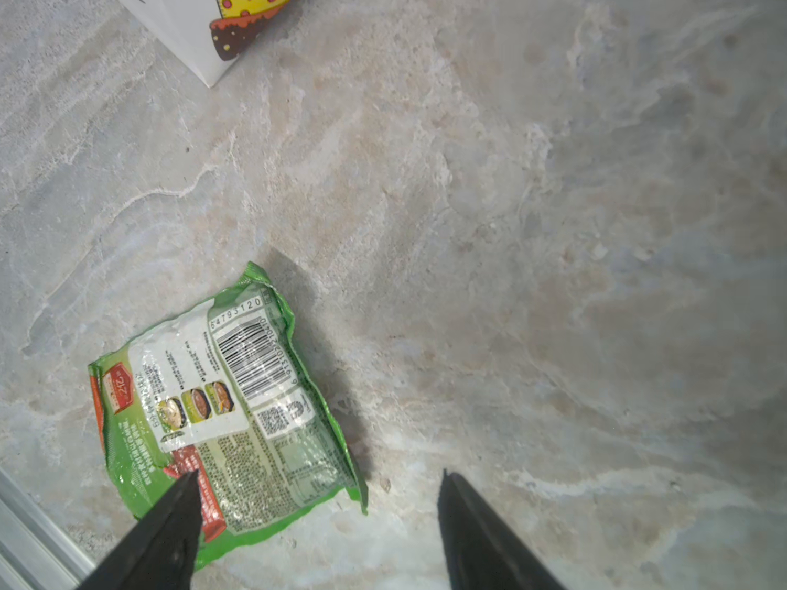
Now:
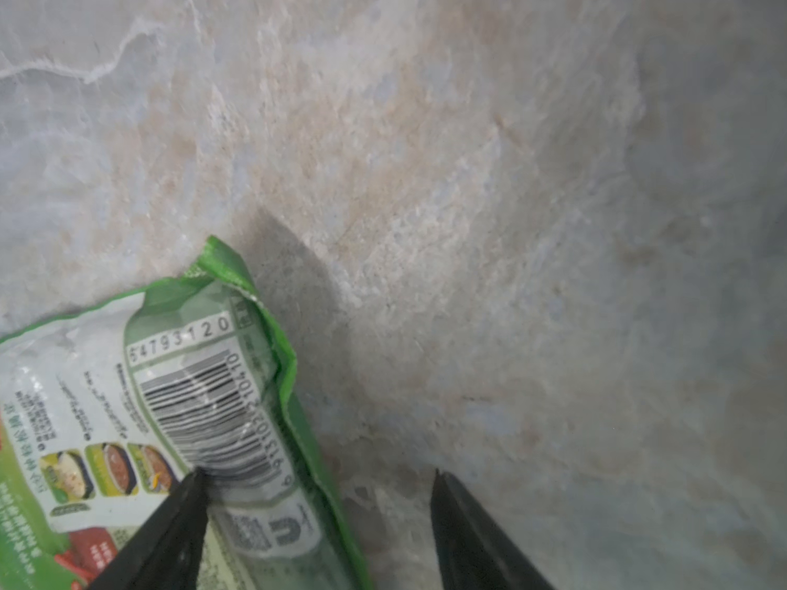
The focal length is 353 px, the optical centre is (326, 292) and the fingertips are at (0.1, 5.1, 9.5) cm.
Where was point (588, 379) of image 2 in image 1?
[453, 316]
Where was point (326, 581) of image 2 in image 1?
[319, 439]
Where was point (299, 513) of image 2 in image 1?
[302, 399]
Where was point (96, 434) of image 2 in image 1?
[187, 384]
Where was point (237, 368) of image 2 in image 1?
[265, 324]
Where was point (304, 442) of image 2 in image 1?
[303, 366]
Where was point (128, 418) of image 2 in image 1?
[208, 364]
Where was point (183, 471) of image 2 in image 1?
[236, 394]
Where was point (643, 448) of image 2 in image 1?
[490, 352]
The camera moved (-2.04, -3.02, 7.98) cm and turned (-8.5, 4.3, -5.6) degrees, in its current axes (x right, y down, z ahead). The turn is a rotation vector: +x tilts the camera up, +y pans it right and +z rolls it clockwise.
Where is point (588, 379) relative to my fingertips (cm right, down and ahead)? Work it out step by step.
Same point in image 1: (453, 316)
Lens distortion: small
Corrected for the turn = (453, 316) rotated by (8.5, -4.3, 5.6) degrees = (423, 274)
Parallax in x = 423 - 588 = -165 px
Pixels from centre = 423 - 326 = 97 px
Depth = (focal length × move right - pixels from centre × move ahead) / parallax = (353 × (-2.04) - 97 × 7.98) / (-165) = (-720.12 - 774.06) / (-165) = -1494.18 / (-165) = 9.1 cm
Right of the camera ≈ 6.9 cm
Down from the camera ≈ 2.1 cm
Offset = (right, down, depth) - fingertips = (6.9, 2.1, 9.1) - (0.1, 5.1, 9.5) = (6.8, -3.0, -0.4) cm
Would the fingertips close on that exact spot? no
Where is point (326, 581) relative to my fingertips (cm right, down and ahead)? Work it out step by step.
Same point in image 1: (319, 439)
Lens distortion: small
Corrected for the turn = (319, 439) rotated by (8.5, -4.3, 5.6) degrees = (282, 379)
Parallax in y = 379 - 581 = -202 px
Pixels from centre = 379 - 292 = 87 px
Depth = (focal length × move down - pixels from centre × move ahead) / parallax = (353 × (-3.02) - 87 × 7.98) / (-202) = (-1066.06 - 694.26) / (-202) = -1760.32 / (-202) = 8.7 cm
Right of the camera ≈ 0.0 cm
Down from the camera ≈ 6.7 cm
Offset = (right, down, depth) - fingertips = (0.0, 6.7, 8.7) - (0.1, 5.1, 9.5) = (-0.1, 1.6, -0.8) cm
Would the fingertips close on that exact spot? maybe
